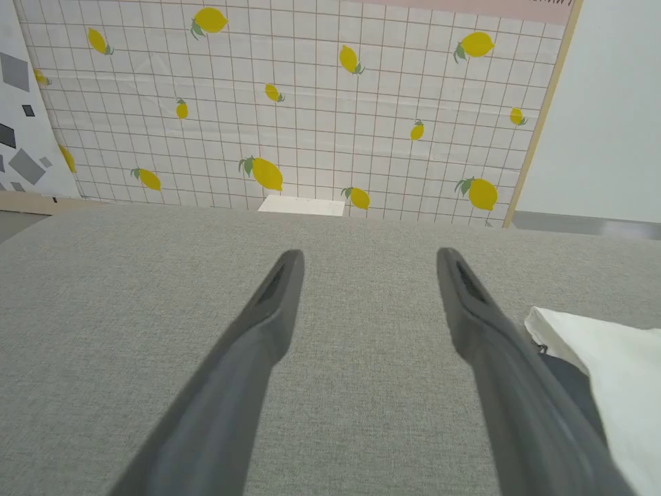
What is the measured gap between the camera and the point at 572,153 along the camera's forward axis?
0.92 meters

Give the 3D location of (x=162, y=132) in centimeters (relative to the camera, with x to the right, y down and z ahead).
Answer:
(-42.2, -29.1, 87.3)

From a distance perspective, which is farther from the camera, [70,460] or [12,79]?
[12,79]

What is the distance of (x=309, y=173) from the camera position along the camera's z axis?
2.911ft

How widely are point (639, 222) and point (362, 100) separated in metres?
1.00

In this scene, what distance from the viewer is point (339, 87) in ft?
2.50

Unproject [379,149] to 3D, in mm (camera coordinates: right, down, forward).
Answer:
(120, -245, 827)

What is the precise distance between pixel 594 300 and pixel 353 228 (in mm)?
249

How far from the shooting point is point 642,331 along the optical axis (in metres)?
0.26

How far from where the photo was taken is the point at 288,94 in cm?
78.5

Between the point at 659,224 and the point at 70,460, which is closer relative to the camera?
the point at 70,460

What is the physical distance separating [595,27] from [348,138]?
0.67 m

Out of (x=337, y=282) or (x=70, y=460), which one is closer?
(x=70, y=460)

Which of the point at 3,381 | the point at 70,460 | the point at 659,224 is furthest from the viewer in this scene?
the point at 659,224

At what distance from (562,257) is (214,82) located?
0.79 metres

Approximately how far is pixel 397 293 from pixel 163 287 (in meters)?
0.20

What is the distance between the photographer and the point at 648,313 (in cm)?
28.1

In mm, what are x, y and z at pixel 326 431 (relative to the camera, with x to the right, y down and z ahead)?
(-3, 107, 201)

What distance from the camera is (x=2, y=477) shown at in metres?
0.18

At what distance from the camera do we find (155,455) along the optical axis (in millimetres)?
55

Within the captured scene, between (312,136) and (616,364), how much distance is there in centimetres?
74.5

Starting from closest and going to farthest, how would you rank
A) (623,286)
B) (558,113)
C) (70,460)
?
(70,460) → (623,286) → (558,113)

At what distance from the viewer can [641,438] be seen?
7.51 inches
